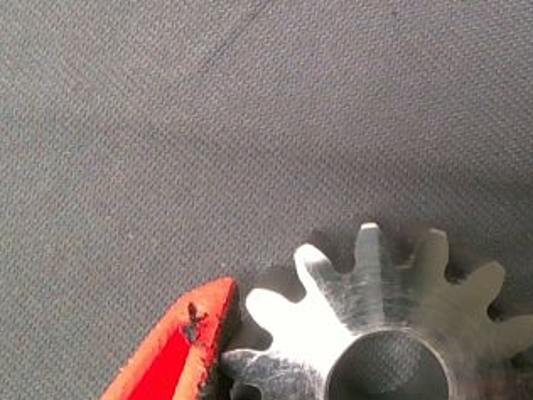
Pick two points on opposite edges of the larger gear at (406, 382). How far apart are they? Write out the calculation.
Real size ≈ 3.6 cm
Edge pixels: (240, 387), (522, 380)
Size in the image = √((522 − 240)² + (387 − 380)²) = 282 px
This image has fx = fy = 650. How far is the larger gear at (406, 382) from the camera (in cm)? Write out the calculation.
Distance = focal length × real size / size in the image = 650 × 3.6 / 282 = 8.3 cm
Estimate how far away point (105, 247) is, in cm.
10.4
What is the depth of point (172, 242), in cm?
10.4
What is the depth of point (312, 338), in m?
0.082
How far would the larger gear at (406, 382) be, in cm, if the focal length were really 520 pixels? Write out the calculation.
Distance = focal length × real size / size in the image = 520 × 3.6 / 282 = 6.6 cm
